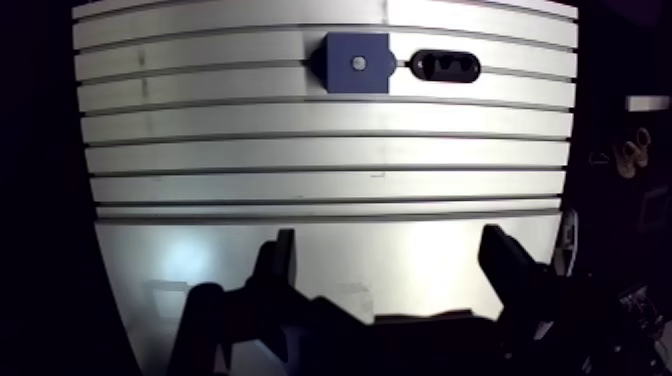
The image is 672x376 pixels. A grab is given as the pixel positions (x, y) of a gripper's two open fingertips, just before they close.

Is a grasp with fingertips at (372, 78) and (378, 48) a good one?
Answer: No

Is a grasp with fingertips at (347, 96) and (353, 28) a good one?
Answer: Yes

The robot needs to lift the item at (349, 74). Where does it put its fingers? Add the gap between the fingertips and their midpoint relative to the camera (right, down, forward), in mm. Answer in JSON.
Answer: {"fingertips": [[349, 96], [357, 29]], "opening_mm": 87, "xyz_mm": [40, -162, 462]}

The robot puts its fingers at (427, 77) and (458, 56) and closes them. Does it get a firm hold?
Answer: No

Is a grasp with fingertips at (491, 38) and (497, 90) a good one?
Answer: No

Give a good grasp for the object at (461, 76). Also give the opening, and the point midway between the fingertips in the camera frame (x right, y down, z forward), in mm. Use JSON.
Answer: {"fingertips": [[452, 97], [454, 38]], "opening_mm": 84, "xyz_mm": [184, -173, 495]}

